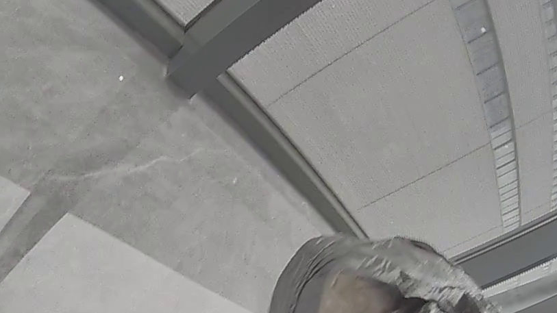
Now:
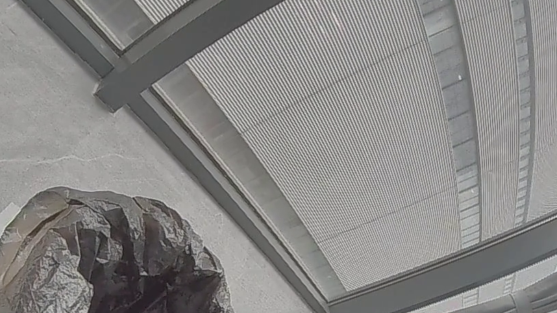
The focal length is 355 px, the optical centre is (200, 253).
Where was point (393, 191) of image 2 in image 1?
[478, 163]
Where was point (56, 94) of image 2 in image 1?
[127, 81]
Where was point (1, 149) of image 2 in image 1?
[84, 160]
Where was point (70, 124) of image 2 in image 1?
[151, 117]
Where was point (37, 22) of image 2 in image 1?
out of view
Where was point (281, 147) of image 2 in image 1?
[365, 124]
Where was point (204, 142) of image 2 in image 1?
[281, 125]
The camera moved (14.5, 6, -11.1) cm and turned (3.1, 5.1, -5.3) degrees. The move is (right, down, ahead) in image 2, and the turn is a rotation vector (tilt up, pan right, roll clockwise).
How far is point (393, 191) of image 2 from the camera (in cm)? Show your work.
In image 1: (478, 163)
Lens distortion: too large to triangulate
Depth ~ 112.8 cm
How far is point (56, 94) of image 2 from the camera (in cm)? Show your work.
In image 1: (127, 81)
Lens distortion: too large to triangulate
Depth ~ 62.3 cm
